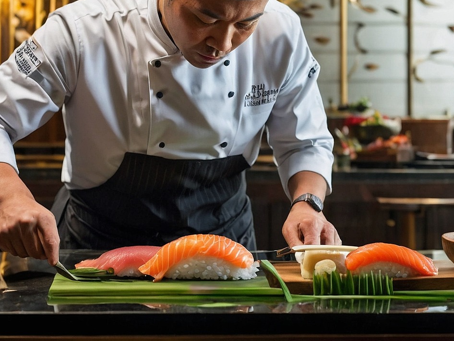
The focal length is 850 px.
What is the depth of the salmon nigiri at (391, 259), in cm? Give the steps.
Endpoints: (344, 262), (437, 269)
True size: about 16.0 cm
Size in pixels = sqrt((437 - 344)^2 + (269 - 262)^2) = 93 px
Distance = focal length * true size / size in pixels = 850 * 16.0 / 93 = 146.2 cm
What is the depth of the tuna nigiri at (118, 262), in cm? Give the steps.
Endpoints: (75, 267), (160, 247)
True size: about 15.7 cm
Size in pixels = sqrt((160 - 75)^2 + (267 - 247)^2) = 87 px
Distance = focal length * true size / size in pixels = 850 * 15.7 / 87 = 153.4 cm
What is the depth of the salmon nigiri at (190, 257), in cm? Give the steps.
Endpoints: (138, 268), (255, 266)
True size: about 20.3 cm
Size in pixels = sqrt((255 - 138)^2 + (268 - 266)^2) = 117 px
Distance = focal length * true size / size in pixels = 850 * 20.3 / 117 = 147.5 cm
